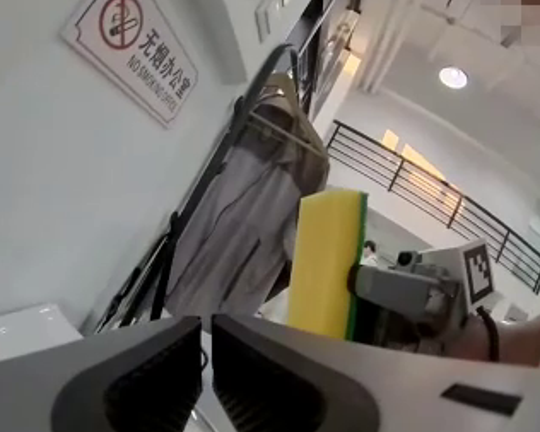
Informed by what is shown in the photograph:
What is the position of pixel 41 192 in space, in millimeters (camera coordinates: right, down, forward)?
(-261, -22, 226)

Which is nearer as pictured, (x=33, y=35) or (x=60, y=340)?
(x=33, y=35)

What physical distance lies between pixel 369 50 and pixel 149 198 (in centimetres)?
464.2

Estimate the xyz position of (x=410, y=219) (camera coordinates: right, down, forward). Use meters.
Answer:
(2.473, 0.096, 4.511)

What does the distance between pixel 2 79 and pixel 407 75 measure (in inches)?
215.32

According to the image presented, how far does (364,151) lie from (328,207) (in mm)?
4773

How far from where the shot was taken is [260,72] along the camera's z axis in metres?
0.56

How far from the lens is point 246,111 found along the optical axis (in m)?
0.56

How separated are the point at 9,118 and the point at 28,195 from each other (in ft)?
0.31

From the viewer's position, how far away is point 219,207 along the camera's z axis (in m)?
0.77

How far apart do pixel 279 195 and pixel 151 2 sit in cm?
62.7

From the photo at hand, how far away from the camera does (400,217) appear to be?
14.853 feet

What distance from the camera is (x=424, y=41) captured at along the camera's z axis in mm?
3673

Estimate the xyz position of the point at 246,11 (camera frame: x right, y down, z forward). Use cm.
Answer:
(-2.1, -32.9, 34.5)

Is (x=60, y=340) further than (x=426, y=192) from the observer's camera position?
No

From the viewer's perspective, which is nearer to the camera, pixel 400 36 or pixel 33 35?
pixel 33 35

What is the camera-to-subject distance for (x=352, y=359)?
0.247 ft

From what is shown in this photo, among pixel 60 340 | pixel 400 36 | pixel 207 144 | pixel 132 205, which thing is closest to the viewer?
pixel 60 340

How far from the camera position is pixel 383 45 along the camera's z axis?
3.57 m

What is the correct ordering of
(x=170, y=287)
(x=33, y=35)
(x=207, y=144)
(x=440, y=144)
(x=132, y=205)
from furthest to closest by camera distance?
(x=440, y=144) > (x=170, y=287) > (x=207, y=144) > (x=132, y=205) > (x=33, y=35)

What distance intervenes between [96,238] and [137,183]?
0.387 ft

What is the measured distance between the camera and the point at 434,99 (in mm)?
4214

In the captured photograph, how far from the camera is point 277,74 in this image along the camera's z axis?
2.210 feet
